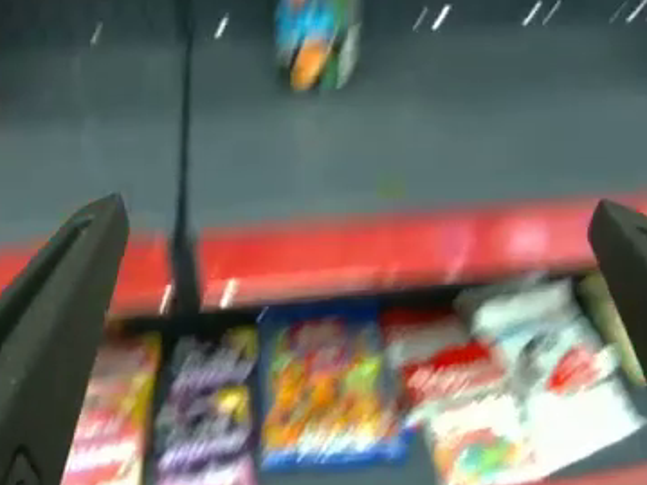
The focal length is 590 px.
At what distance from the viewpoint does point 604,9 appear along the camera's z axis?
0.634 metres

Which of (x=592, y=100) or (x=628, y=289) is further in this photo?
(x=592, y=100)

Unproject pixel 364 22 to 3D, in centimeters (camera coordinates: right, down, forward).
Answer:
(4.1, -21.9, 59.5)

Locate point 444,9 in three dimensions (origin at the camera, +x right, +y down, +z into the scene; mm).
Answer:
(121, -235, 603)

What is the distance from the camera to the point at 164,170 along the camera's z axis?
0.408m

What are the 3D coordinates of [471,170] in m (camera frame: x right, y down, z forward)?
(0.101, -0.049, 0.412)

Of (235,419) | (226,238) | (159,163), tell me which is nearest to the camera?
(226,238)

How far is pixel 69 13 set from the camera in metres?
0.550

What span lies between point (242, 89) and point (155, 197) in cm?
16.1

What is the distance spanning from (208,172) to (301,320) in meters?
0.411

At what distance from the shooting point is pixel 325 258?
0.368 meters

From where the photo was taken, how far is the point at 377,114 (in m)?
0.472

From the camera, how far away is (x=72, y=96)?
490 millimetres

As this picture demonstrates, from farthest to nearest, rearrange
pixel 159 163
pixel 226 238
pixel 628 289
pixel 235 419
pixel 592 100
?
pixel 235 419 → pixel 592 100 → pixel 159 163 → pixel 226 238 → pixel 628 289

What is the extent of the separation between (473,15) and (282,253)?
15.26 inches

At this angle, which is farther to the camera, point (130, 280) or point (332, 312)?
point (332, 312)

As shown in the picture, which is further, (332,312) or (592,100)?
(332,312)

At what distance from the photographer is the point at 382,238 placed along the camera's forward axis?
370 mm

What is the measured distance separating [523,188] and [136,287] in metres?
0.255

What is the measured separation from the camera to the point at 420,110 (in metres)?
0.478

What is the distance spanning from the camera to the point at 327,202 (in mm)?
378

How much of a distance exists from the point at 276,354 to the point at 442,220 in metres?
0.422

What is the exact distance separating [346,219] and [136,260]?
12.8cm
